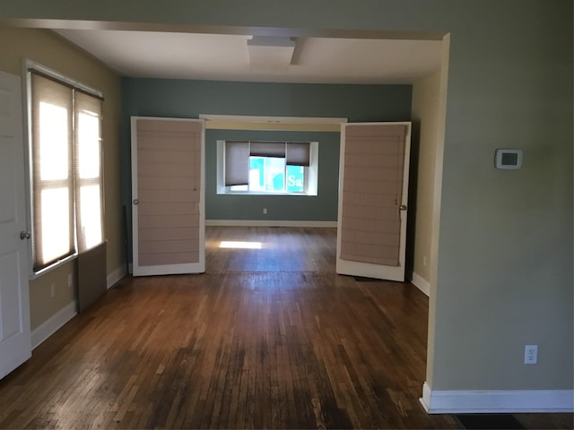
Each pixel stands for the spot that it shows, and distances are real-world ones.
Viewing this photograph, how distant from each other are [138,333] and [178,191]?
7.52ft

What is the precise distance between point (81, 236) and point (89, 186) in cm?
53

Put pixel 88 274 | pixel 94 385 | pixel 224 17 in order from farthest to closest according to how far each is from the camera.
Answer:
1. pixel 88 274
2. pixel 94 385
3. pixel 224 17

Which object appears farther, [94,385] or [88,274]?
[88,274]

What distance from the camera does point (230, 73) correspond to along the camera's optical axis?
5.28m

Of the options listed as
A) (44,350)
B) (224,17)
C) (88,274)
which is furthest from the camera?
(88,274)

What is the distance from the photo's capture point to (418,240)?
5566mm

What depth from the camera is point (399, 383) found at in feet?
9.81

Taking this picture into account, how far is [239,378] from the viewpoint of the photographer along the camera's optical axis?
3.01 m

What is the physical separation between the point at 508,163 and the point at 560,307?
3.01 feet

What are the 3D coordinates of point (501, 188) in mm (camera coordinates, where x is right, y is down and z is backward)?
(1225, -151, -2539)

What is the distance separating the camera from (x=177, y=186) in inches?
223

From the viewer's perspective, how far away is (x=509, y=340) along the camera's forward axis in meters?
2.63

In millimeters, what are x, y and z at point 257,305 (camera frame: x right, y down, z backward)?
(-300, 937, -4586)

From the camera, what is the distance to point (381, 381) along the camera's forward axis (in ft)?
9.91

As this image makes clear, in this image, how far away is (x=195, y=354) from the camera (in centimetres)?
339

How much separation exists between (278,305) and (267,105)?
8.81 ft

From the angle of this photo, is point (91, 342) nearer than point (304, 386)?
No

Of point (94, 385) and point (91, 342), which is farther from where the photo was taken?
point (91, 342)

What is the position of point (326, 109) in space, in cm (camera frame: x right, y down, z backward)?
(51, -139, -588)

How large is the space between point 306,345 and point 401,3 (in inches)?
100

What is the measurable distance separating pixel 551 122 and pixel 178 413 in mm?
2699

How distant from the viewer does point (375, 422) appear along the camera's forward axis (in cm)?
253
